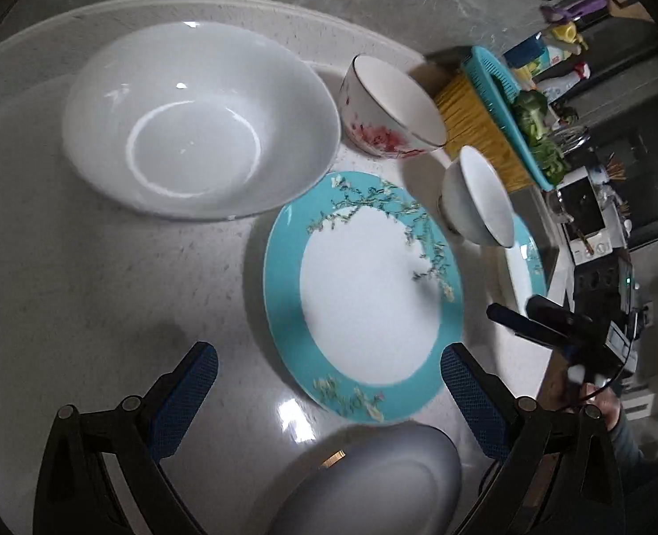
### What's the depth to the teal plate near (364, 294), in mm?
approx. 206 millimeters

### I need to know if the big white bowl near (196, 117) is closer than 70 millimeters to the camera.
no

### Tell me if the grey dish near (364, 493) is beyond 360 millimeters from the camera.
no

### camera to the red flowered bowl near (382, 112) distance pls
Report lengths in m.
approx. 0.19 meters

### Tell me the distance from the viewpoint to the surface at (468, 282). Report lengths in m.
approx. 0.29 meters

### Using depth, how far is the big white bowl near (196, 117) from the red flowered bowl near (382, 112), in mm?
approx. 146 millimeters

